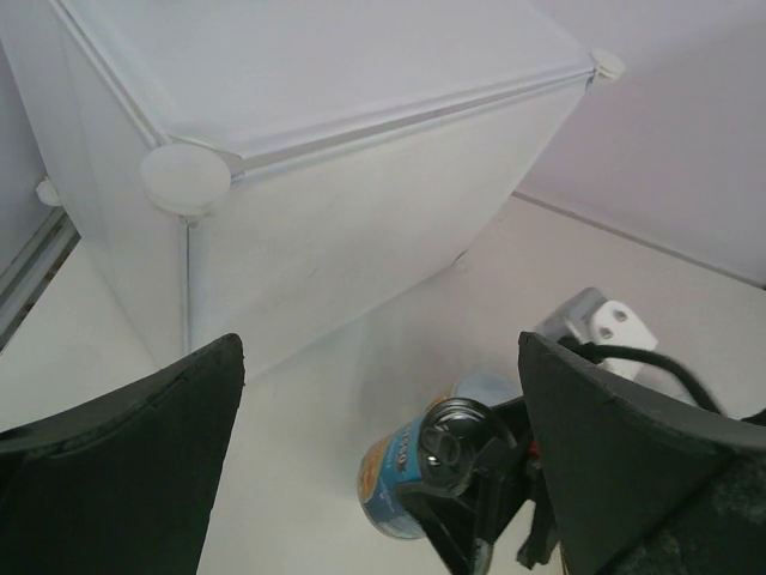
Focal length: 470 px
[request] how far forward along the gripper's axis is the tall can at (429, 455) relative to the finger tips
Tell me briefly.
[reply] Roughly 3.0 centimeters ahead of the tips.
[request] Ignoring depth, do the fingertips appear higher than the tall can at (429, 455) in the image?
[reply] Yes.
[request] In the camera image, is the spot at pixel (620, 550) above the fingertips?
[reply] No.
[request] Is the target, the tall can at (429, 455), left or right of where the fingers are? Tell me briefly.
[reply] Easy: right.
